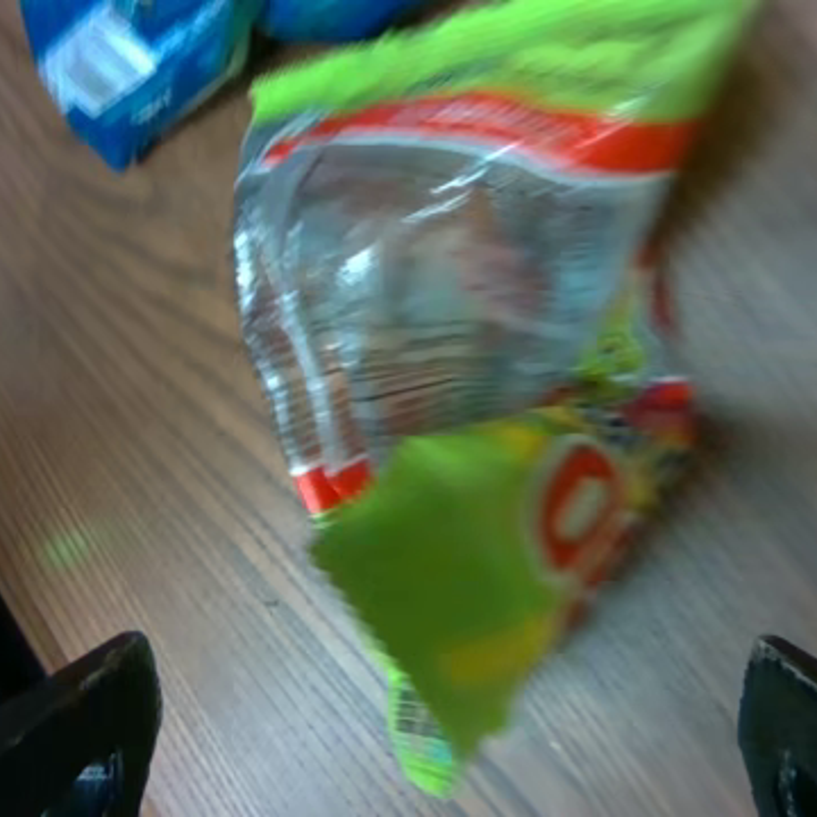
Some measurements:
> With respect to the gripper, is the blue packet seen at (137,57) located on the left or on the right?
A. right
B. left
B
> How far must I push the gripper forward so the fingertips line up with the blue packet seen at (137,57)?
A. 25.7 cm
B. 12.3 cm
B
